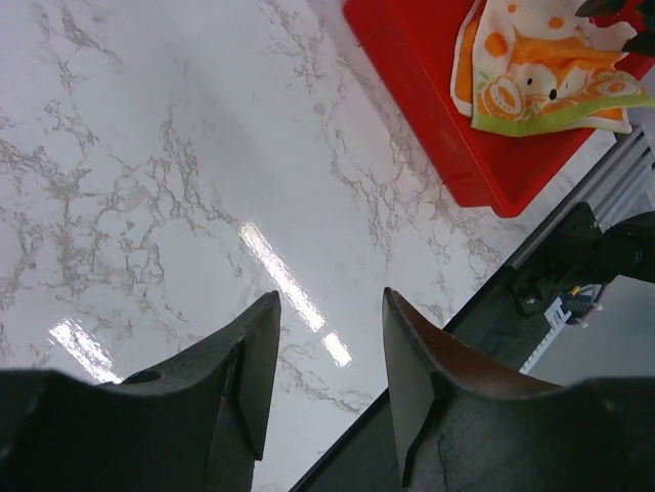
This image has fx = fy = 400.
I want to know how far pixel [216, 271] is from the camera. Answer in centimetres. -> 36cm
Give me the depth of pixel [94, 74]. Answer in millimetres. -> 319mm
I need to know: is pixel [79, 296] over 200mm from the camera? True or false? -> true
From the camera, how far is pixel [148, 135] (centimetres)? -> 34cm
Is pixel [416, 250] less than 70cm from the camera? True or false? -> true
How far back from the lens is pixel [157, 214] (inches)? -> 13in
